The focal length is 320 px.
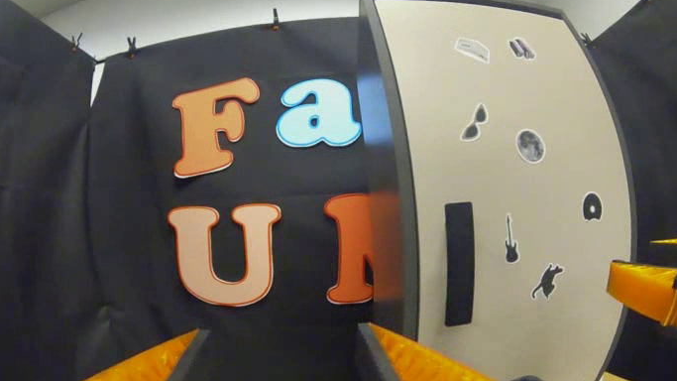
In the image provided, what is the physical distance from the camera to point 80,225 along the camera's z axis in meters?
0.705

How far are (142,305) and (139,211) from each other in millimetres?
322

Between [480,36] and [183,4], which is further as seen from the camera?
[183,4]

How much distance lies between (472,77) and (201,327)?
0.893 metres

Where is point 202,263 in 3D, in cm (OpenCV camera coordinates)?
(-35.3, 22.3, 76.2)

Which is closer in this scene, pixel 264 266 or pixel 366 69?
pixel 366 69

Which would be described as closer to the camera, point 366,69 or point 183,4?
point 366,69

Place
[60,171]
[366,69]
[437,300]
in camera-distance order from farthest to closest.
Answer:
[60,171] → [366,69] → [437,300]

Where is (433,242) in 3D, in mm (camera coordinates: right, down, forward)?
(111, 67, 348)

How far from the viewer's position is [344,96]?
905mm

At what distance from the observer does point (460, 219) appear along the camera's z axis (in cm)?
35.2

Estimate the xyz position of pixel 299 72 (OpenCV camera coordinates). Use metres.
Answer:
(-0.110, -0.419, 0.929)

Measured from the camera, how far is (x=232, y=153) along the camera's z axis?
841 mm

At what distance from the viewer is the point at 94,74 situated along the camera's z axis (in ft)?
2.772

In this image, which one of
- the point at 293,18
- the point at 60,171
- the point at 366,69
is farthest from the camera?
the point at 293,18

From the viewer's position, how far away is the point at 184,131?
851 mm

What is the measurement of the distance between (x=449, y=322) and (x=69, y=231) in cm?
94.8

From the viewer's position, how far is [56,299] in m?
0.535

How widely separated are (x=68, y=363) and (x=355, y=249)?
87.0 cm

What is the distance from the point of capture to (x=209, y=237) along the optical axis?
0.776 meters

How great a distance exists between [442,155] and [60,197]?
94.8cm

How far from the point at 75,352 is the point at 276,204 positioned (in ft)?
2.512

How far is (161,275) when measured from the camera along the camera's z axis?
767 mm
